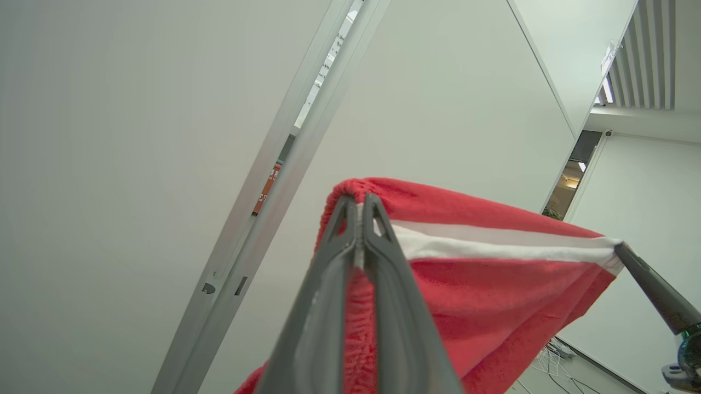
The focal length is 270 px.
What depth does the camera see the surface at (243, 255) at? Around 16.7 inches
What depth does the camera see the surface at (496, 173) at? Around 29.0 inches
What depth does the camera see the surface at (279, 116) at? Around 15.7 inches
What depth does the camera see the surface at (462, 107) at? Around 23.6 inches
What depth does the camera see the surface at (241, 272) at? Around 16.9 inches
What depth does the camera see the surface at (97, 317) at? Around 13.3 inches
